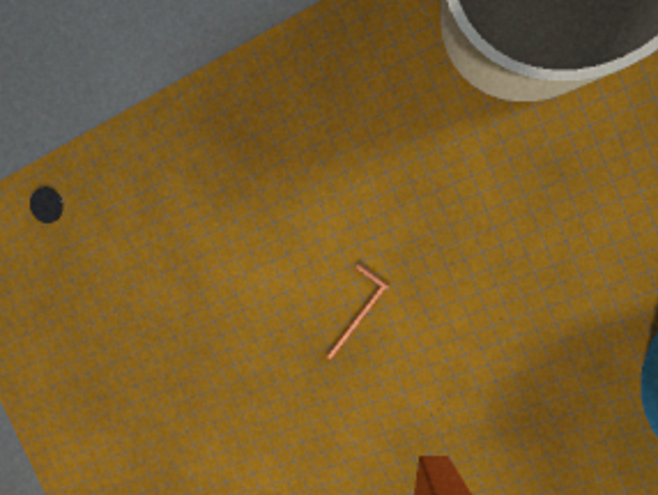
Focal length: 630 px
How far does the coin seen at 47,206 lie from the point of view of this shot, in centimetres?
32.2 cm
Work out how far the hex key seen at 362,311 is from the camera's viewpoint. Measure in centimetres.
30.2 cm
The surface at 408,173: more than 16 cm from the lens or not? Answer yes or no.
yes
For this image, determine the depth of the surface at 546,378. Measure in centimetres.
29.6 cm
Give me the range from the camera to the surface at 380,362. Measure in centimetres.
30.7 cm
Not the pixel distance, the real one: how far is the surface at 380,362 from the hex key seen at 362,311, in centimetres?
2.7 cm
